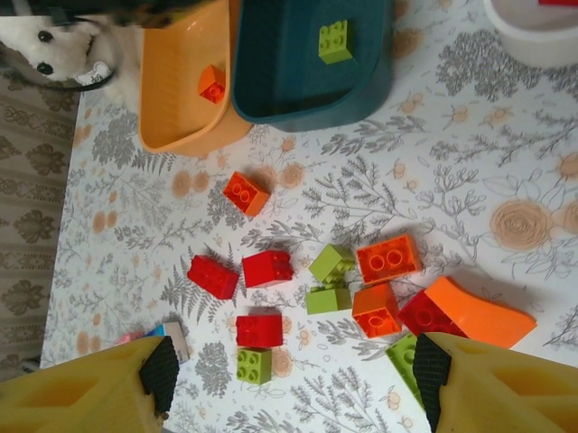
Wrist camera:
Q1. The skewed red lego at pixel (267, 268) is where the orange lego at pixel (489, 322) has to end up. Which way does it move, left or right?
A1. Left

Q2. i'm wondering: would 6 cm forward leave the fingertips short of the orange lego at pixel (489, 322)? (yes/no)
A2. Yes

Q3. Which way does the orange lego at pixel (489, 322) need to move relative to the camera to reach the skewed red lego at pixel (267, 268), farther or closer?
A3. Farther

